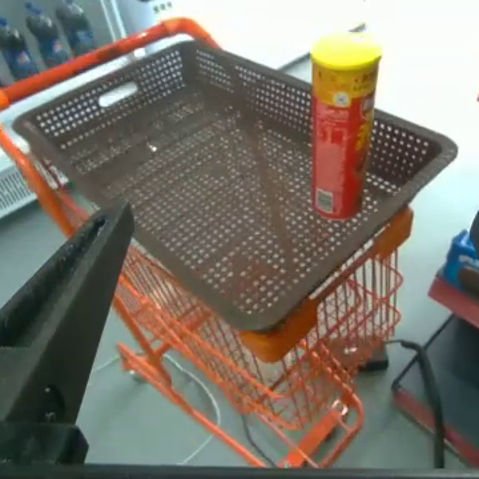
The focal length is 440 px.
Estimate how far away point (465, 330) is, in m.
1.110
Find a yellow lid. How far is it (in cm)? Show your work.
Position in the image: (345, 51)
Endpoints: (312, 51), (381, 51)
Apparent size = 381 - 312 = 69 px
Actual size ~ 6.6 cm
Depth = focal length * actual size / apparent size = 440 * 6.6 / 69 = 42.1 cm
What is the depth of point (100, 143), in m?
0.711
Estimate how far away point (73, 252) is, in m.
0.104
